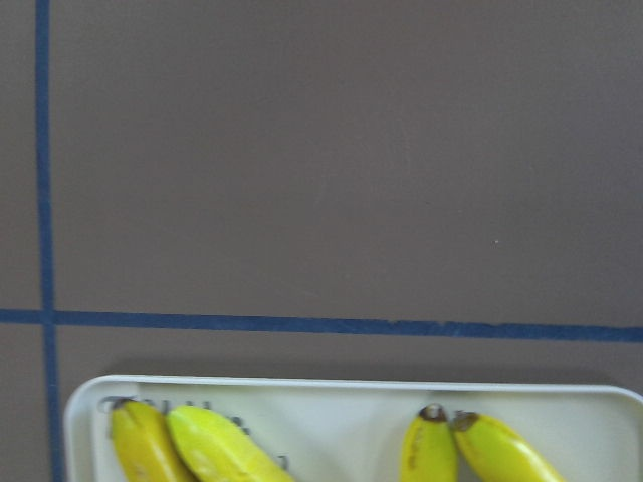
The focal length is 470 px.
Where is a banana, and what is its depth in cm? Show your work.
Location: (429, 452)
Edge pixels: (403, 442), (453, 442)
Size in the image = 453 - 403 = 50 px
Physical size ~ 3.0 cm
Distance = focal length * physical size / size in the image = 470 * 3.0 / 50 = 28.2 cm
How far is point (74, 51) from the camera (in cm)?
32.6
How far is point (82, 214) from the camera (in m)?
0.328
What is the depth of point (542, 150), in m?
0.299
